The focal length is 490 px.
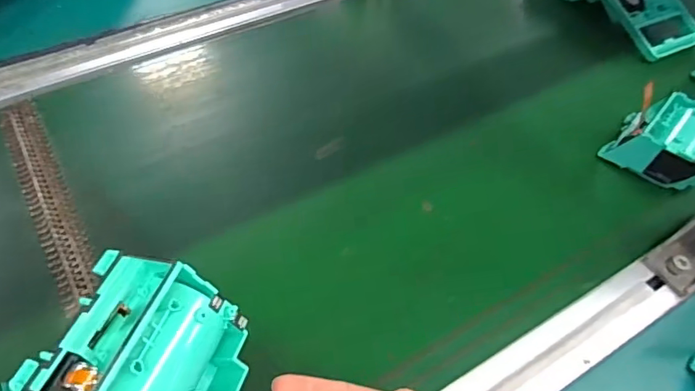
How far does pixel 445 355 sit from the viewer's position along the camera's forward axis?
319 mm

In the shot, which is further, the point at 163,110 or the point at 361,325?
the point at 163,110

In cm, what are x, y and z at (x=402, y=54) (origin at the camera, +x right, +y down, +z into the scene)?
(6.2, -16.3, 58.7)

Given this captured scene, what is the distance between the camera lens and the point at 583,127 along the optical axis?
1.606ft

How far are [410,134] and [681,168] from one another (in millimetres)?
223

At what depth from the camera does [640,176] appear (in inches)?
17.27

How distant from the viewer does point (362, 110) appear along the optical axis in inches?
21.24

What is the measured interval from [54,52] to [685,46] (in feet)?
2.128

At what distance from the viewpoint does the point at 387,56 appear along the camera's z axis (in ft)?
1.927

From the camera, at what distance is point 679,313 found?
1.171 ft

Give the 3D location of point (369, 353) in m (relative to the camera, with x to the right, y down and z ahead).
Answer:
(0.014, 0.104, 0.319)

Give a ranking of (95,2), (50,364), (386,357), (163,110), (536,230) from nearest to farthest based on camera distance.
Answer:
(50,364) → (386,357) → (536,230) → (163,110) → (95,2)

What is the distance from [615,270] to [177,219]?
336mm

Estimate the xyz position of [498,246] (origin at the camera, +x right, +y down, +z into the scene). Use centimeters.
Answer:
(11.5, 4.0, 38.8)

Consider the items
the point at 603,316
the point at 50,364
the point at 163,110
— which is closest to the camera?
the point at 50,364

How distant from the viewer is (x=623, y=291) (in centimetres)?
36.8

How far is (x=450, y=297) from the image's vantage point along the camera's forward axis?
0.352 metres

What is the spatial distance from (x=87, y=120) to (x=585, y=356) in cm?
44.0

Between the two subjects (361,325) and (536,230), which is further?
(536,230)

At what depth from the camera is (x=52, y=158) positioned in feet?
1.296

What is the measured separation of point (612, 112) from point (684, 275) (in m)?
0.188

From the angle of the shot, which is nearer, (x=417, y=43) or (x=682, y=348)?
(x=682, y=348)

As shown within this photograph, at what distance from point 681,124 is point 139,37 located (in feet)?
1.660
